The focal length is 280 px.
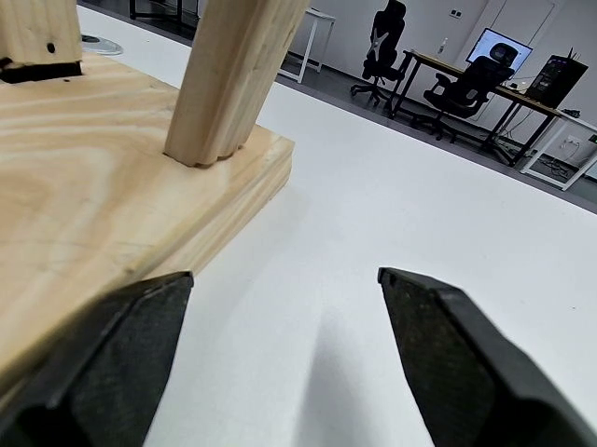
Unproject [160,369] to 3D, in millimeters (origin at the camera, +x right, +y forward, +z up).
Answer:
(-36, 77, -32)

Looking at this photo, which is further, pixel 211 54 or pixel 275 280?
pixel 275 280

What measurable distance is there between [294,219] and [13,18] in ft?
0.58

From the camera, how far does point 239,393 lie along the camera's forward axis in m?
0.10

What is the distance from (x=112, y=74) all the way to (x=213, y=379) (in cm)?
19.5

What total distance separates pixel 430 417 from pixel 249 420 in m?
0.06

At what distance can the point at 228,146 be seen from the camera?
13.9 centimetres

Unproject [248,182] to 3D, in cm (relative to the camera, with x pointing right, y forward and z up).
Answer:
(-2.2, 13.9, 3.3)

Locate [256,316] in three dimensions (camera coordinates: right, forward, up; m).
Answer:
(-0.017, 0.128, -0.030)

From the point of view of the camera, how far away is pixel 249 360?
0.11 metres

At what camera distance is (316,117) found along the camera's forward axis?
0.35 m

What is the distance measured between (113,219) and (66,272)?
0.078 feet

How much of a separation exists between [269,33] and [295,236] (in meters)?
0.10

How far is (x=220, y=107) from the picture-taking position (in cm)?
11.6

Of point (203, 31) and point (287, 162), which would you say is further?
point (287, 162)

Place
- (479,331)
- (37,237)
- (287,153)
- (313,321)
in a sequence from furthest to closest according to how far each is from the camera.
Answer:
1. (287,153)
2. (313,321)
3. (37,237)
4. (479,331)

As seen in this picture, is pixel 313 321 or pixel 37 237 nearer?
pixel 37 237

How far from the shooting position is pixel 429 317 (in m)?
0.07

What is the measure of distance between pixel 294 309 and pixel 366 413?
51 mm

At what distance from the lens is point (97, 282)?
0.246 feet

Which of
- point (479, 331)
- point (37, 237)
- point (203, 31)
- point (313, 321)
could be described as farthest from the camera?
point (313, 321)

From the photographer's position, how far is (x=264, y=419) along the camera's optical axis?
0.10 m

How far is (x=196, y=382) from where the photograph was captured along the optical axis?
0.331 feet
